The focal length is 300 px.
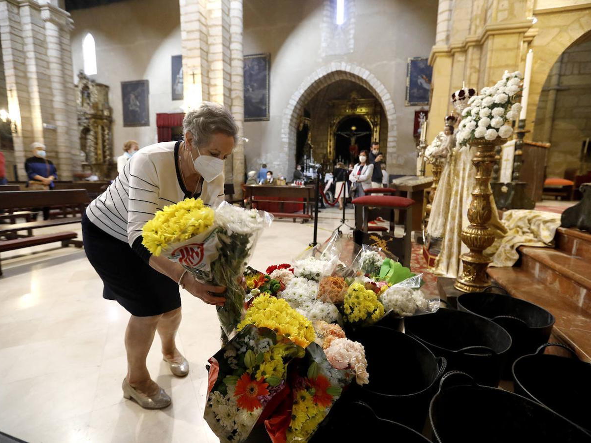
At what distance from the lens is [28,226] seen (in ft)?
13.3

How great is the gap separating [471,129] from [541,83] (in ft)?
17.3

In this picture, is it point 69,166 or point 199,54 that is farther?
point 69,166

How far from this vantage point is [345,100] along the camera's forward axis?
1459 centimetres

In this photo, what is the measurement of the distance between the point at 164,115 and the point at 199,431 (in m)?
13.9

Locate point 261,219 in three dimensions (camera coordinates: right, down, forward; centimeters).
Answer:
(-10, -1, 89)

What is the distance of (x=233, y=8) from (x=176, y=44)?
576cm

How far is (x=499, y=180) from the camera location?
14.0ft

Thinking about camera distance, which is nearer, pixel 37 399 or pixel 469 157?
pixel 37 399

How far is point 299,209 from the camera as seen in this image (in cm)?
882

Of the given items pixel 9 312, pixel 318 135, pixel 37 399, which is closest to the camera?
pixel 37 399

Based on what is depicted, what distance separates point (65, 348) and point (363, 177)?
17.9ft

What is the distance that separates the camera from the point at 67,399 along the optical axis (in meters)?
1.60

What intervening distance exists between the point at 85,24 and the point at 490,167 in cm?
1841

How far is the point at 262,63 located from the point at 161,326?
12.3m

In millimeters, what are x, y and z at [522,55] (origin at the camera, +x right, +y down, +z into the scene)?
(3636, -2647, 4699)

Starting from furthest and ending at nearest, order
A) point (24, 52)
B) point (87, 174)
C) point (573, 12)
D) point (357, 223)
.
point (87, 174), point (24, 52), point (573, 12), point (357, 223)

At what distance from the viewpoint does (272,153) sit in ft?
40.0

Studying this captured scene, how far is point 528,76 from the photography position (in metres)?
3.26

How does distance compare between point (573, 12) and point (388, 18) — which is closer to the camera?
point (573, 12)

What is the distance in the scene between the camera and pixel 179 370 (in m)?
1.77

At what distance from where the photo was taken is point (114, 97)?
13785 mm

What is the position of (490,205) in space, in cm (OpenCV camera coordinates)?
(141, -11, 213)
